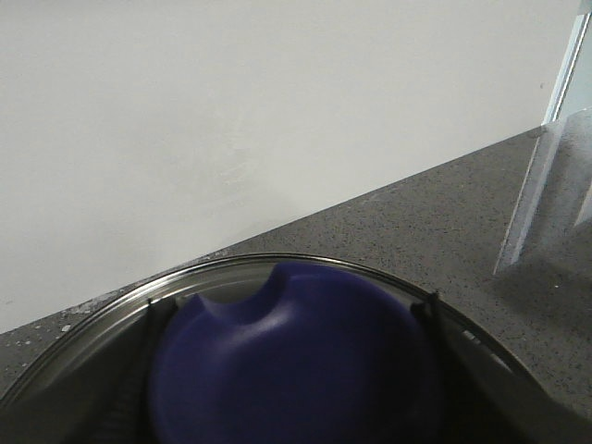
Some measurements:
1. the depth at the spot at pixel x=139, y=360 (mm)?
95
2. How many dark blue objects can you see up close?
Just one.
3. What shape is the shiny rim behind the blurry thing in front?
It is round, with a curved edge.
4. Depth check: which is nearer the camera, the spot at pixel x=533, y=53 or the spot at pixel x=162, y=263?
spot at pixel x=162, y=263
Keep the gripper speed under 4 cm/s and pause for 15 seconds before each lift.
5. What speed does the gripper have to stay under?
It has to stay under 4 cm/s.
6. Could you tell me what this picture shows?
A blurry dark blue object sits up close in front of a round, metallic-looking rim on a speckled grey surface, with a plain pale wall or panel behind.
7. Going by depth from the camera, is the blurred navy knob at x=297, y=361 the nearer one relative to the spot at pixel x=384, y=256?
yes
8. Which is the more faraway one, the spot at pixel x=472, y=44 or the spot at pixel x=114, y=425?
spot at pixel x=472, y=44
